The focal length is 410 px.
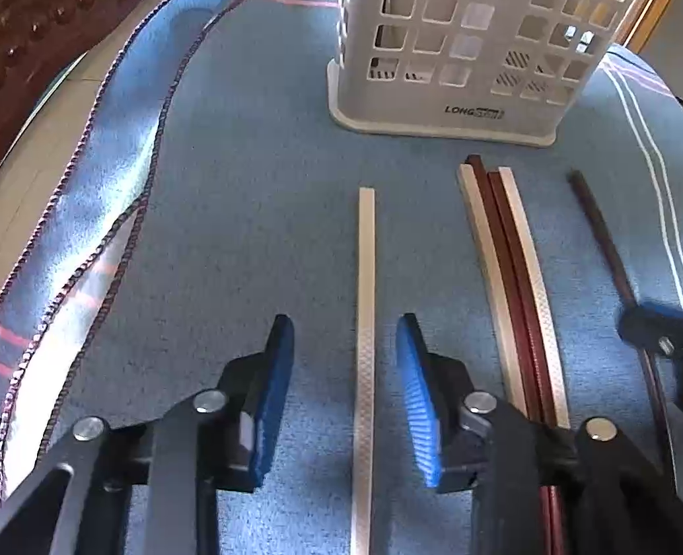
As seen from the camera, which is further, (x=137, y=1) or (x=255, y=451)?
(x=137, y=1)

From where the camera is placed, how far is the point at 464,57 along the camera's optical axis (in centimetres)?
15.8

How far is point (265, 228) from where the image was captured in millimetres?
158

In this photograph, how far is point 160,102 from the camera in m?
0.17

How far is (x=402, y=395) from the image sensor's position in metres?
0.14

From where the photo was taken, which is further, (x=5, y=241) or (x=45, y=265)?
(x=5, y=241)

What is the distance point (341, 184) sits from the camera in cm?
17.4

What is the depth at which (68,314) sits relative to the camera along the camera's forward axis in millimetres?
123

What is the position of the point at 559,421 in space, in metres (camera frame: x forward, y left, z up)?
(0.137, -0.085, -0.059)

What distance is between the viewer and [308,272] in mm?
153

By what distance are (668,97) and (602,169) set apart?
16.5 centimetres

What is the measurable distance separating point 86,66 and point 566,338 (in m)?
1.13

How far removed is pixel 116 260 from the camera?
0.443 feet

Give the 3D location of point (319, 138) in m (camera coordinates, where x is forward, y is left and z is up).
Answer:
(0.184, 0.011, 0.065)

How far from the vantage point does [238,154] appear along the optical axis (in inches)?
6.62

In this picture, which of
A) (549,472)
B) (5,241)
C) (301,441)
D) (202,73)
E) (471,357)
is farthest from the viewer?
(5,241)

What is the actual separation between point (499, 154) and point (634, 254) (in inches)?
3.72

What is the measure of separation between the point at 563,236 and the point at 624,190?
69 mm

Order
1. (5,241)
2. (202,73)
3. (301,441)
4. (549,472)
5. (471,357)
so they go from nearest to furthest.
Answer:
1. (549,472)
2. (301,441)
3. (471,357)
4. (202,73)
5. (5,241)

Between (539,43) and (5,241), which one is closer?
(539,43)

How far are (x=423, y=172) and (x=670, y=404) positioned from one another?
173 mm

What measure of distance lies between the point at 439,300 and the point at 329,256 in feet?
0.15

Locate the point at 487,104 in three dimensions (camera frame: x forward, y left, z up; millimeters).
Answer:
(183, -75, 86)
